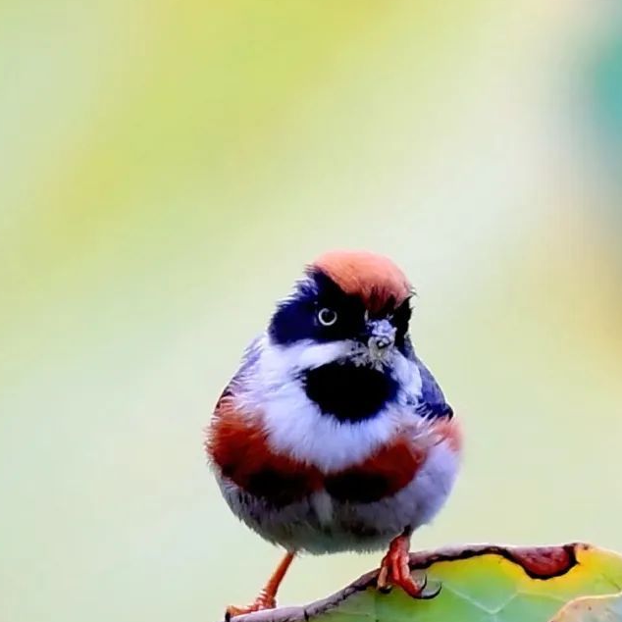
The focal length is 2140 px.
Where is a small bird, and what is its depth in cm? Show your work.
Location: (336, 425)
Edge pixels: (273, 606), (346, 250)
Apparent size = √((346 - 273)² + (606 - 250)²) = 363 px
Real size ≈ 6.5 cm
Distance from the camera = focal length × real size / apparent size = 2140 × 6.5 / 363 = 38.3 cm
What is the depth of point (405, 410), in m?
0.39
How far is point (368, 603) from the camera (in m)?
0.32
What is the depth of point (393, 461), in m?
0.38
